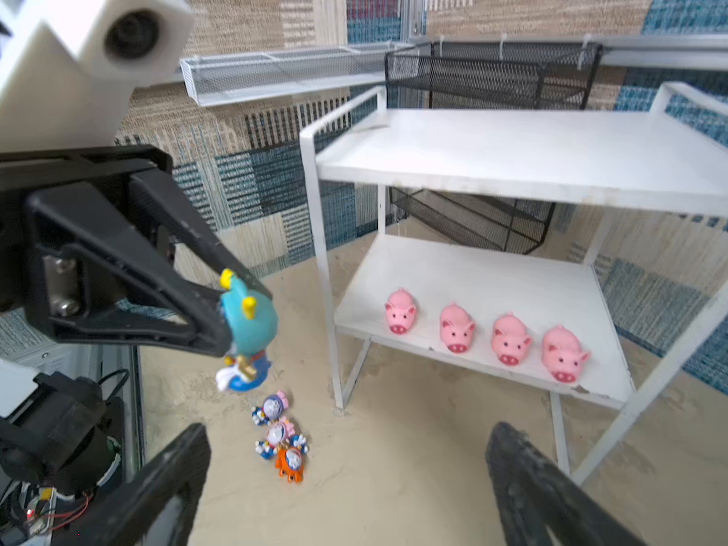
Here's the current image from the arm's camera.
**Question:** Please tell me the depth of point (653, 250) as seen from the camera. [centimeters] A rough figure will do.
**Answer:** 49 cm

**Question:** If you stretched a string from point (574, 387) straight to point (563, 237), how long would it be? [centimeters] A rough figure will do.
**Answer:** 40 cm

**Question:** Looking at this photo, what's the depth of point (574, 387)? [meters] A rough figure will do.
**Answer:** 0.28 m

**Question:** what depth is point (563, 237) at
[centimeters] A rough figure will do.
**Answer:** 60 cm

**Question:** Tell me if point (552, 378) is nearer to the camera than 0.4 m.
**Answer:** yep

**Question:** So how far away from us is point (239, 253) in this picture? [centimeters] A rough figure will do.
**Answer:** 71 cm

